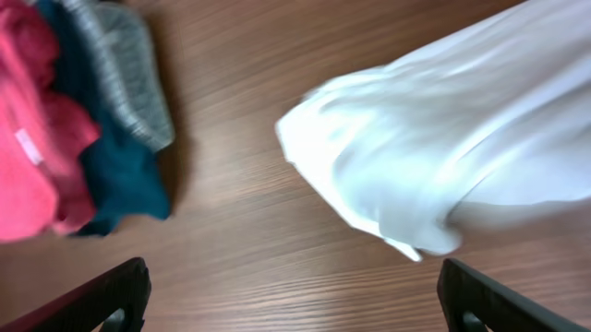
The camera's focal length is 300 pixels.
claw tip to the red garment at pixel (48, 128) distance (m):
0.306
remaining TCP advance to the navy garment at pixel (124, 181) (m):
0.228
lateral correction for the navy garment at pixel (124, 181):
left
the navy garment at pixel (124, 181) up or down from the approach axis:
down
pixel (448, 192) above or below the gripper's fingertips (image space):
above
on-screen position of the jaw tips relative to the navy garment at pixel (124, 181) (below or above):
below
